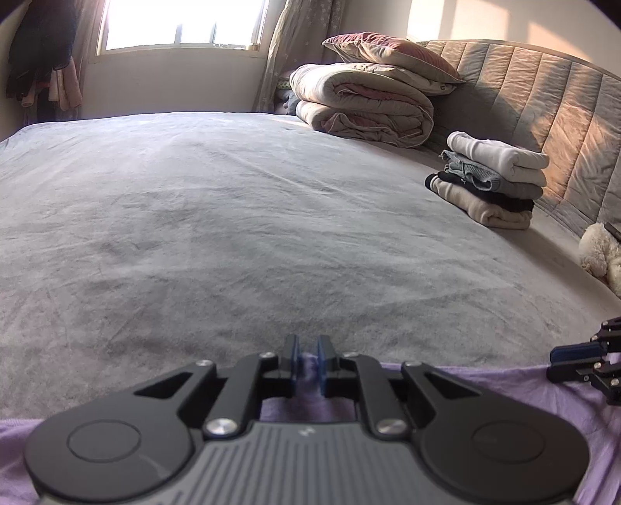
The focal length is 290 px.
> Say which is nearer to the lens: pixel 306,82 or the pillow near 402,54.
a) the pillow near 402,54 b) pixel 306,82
a
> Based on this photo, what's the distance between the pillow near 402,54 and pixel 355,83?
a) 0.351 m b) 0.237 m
b
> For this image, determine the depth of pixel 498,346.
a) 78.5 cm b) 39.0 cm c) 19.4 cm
c
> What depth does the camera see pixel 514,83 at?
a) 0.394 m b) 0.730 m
b
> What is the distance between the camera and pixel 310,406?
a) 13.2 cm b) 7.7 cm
a
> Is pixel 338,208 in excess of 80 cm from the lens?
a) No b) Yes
a
